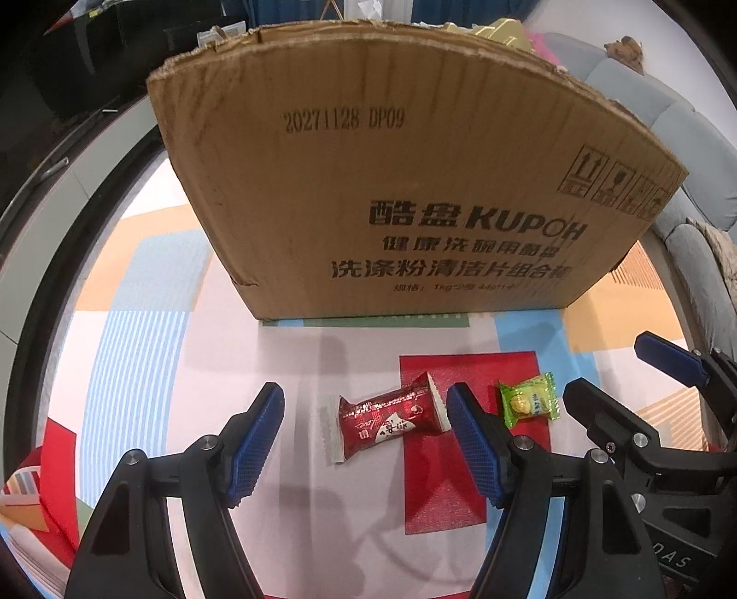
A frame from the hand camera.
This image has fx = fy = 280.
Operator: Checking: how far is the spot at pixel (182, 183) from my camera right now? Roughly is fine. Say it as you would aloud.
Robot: seven centimetres
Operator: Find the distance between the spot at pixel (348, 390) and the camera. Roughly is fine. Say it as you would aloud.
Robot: fifteen centimetres
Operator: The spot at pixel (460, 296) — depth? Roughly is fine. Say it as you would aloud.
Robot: fifteen centimetres
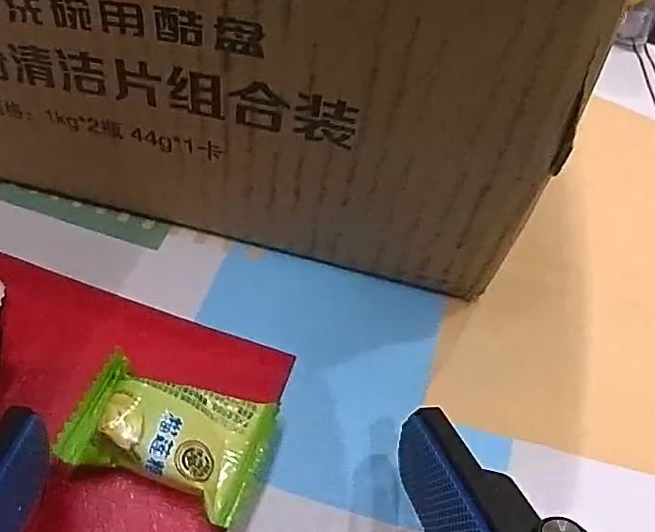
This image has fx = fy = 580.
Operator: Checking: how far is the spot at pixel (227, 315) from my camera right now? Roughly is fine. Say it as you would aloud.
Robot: fifteen centimetres
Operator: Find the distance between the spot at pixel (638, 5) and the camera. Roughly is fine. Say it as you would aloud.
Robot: twenty-eight centimetres
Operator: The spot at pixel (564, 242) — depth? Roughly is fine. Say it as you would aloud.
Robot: nineteen centimetres
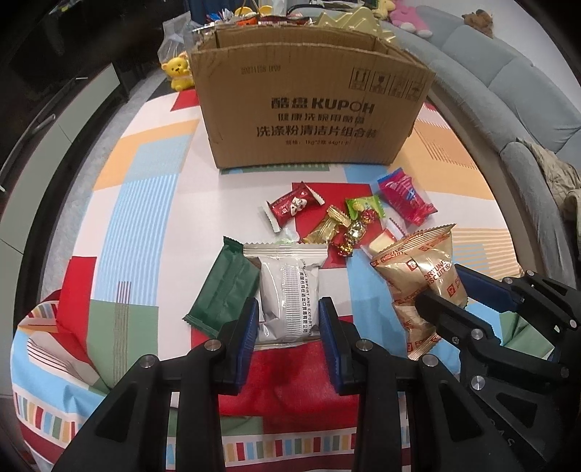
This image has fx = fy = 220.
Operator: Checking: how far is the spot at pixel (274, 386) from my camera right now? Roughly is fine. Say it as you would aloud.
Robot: seventeen centimetres
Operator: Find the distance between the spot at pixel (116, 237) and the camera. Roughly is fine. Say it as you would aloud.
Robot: twenty-two centimetres
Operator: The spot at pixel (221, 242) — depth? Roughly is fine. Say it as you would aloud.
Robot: twenty-two centimetres
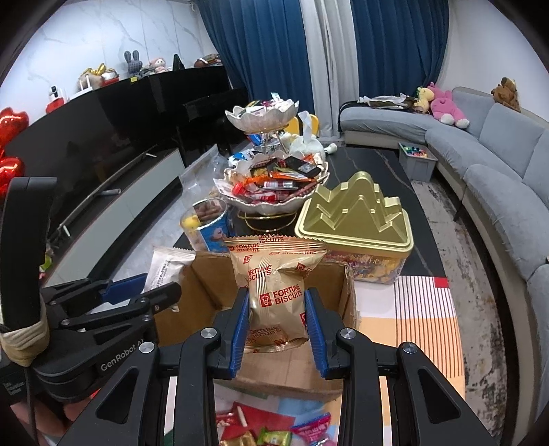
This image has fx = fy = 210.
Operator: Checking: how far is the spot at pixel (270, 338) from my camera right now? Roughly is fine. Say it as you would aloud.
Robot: eleven centimetres
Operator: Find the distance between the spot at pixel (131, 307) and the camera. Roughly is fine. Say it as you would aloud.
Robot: eleven centimetres
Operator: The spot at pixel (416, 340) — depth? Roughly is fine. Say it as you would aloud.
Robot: twenty-seven centimetres
